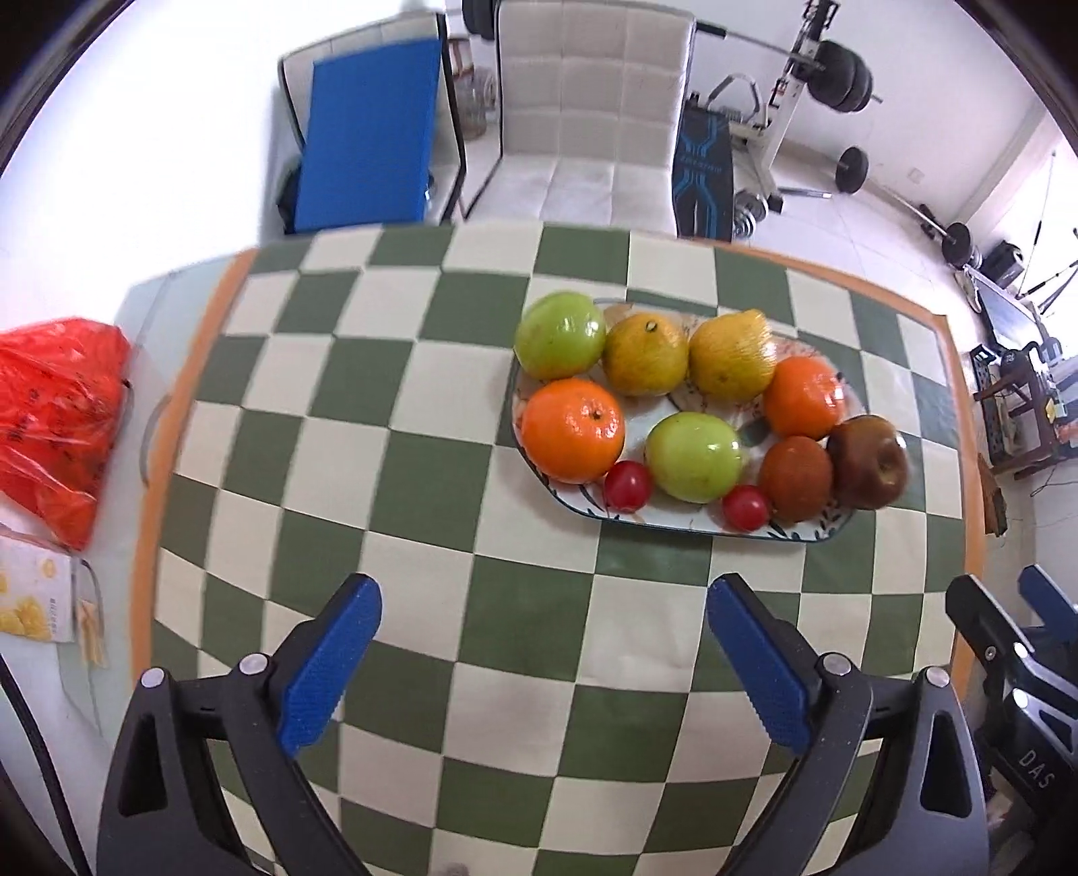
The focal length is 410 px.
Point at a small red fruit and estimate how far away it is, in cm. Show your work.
Pixel: (626, 488)
Endpoints: (624, 512), (631, 461)
Span in the image = sqrt((631 - 624)^2 + (512 - 461)^2) = 51 px
Actual span ≈ 3.0 cm
Depth = focal length * actual span / span in the image = 410 * 3.0 / 51 = 24.1 cm
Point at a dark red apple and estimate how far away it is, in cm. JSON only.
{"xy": [866, 451], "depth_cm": 19.5}
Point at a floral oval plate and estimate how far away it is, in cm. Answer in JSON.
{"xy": [664, 512], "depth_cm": 24.5}
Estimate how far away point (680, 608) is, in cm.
24.9
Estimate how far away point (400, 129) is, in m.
0.579
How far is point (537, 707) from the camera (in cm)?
23.4
